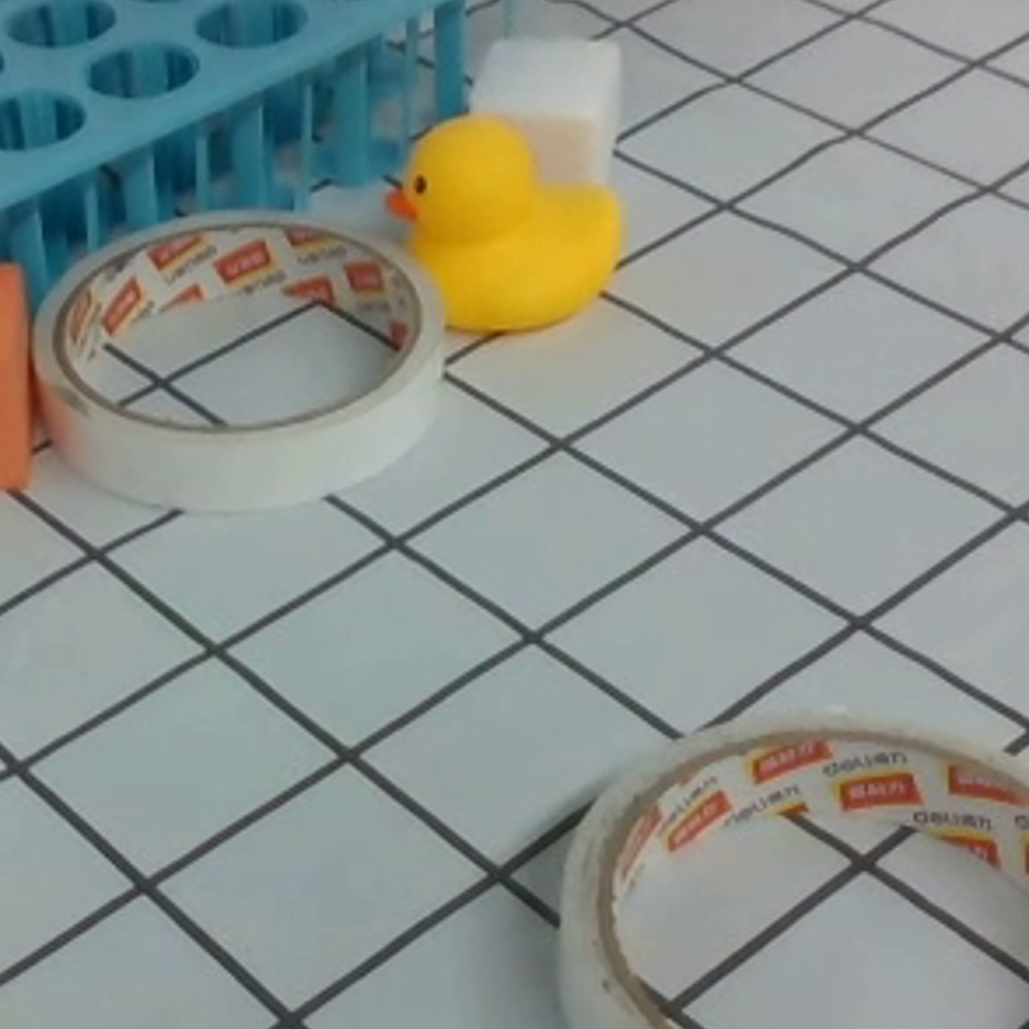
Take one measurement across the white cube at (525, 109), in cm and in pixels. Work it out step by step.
Real size: about 3.5 cm
Edges: (470, 106), (617, 114)
Size in pixels = sqrt((617 - 470)^2 + (114 - 106)^2) = 147 px
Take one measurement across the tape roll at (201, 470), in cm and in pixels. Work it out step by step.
Real size: about 8.8 cm
Edges: (36, 360), (442, 360)
Size in pixels = 442 - 36 = 406 px
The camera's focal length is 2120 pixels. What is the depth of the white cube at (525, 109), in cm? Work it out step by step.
Depth = focal length * real size / size in pixels = 2120 * 3.5 / 147 = 50.5 cm
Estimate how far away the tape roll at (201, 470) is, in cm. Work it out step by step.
Depth = focal length * real size / size in pixels = 2120 * 8.8 / 406 = 46.0 cm
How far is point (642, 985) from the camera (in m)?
0.334
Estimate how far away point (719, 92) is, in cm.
56.6
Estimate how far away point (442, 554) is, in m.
0.436
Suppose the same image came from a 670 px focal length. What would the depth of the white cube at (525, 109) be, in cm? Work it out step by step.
Depth = focal length * real size / size in pixels = 670 * 3.5 / 147 = 16.0 cm
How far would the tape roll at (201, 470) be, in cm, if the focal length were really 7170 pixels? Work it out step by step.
Depth = focal length * real size / size in pixels = 7170 * 8.8 / 406 = 155.4 cm
